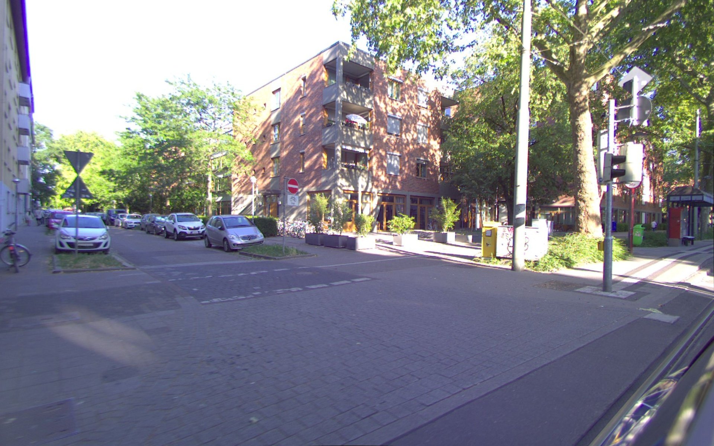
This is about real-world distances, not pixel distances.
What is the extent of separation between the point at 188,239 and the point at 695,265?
76.6 feet

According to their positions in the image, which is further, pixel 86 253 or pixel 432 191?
pixel 432 191

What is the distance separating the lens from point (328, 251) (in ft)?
50.6

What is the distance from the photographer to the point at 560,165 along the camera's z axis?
30.1 m

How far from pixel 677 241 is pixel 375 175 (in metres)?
18.5

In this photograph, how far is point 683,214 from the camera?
18509 mm

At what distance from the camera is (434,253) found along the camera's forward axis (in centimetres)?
1511

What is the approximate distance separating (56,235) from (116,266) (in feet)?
18.7

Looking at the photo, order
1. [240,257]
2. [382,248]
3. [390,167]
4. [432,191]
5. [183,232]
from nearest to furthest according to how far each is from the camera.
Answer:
1. [240,257]
2. [382,248]
3. [183,232]
4. [390,167]
5. [432,191]

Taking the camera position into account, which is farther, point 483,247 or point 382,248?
point 382,248

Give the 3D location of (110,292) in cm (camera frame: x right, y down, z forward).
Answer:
(-463, 136, 706)

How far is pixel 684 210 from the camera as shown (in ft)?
60.7

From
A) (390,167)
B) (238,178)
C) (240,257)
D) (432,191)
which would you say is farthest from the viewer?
(238,178)

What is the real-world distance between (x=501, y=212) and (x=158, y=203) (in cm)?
4442

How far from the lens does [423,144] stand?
33.0 m

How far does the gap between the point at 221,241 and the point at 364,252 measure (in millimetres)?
6732

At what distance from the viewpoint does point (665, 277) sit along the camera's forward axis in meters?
9.15

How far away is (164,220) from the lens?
963 inches

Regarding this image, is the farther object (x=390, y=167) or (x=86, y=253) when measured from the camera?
(x=390, y=167)

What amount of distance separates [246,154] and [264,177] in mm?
3697

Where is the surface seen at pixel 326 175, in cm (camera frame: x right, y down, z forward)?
(-191, -314, 2762)

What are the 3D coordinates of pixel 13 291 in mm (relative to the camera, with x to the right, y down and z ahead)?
(-6387, 1331, 6961)

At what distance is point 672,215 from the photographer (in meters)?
18.7
